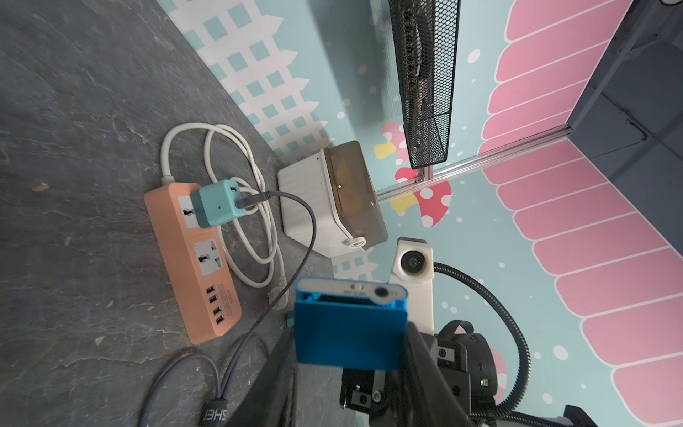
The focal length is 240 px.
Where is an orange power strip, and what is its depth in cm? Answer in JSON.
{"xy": [190, 248], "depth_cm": 24.3}
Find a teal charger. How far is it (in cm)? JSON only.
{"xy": [214, 199], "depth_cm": 25.7}
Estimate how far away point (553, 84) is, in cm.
70.2
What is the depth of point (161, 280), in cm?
23.5
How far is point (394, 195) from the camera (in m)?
0.927
